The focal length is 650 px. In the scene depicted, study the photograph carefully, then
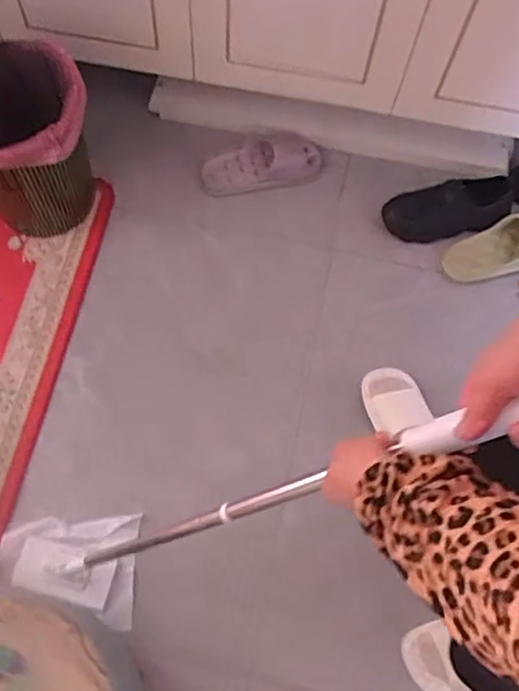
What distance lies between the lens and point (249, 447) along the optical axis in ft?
3.92

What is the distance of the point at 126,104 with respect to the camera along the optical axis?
1407mm

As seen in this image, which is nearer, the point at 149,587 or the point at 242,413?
the point at 149,587

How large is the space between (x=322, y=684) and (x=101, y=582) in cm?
39.2

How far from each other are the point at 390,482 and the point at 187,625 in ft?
2.45

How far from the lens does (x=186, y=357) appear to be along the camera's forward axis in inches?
48.67

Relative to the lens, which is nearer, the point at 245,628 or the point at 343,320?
the point at 245,628

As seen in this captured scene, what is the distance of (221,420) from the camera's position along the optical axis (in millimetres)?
1198

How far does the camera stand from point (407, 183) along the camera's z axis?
1463mm

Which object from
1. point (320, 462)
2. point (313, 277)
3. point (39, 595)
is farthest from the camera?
point (313, 277)

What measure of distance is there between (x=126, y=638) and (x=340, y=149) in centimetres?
107.1

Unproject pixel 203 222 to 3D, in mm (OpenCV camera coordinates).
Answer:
(-123, -265, 1407)

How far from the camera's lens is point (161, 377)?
121.1cm

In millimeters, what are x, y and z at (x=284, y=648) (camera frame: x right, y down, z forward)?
(39, 496, 1064)

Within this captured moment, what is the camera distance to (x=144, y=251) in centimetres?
137.0

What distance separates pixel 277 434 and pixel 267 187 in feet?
1.83

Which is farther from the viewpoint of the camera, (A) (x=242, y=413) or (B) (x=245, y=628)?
(A) (x=242, y=413)

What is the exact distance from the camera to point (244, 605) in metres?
1.09

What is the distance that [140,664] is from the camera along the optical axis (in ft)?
3.37

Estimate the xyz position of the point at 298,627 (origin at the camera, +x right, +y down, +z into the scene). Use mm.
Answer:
(64, 467, 1078)

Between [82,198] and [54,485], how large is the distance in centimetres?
60.0

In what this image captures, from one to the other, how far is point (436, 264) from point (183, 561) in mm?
765

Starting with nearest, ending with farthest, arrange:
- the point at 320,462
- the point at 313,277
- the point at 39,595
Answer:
1. the point at 39,595
2. the point at 320,462
3. the point at 313,277
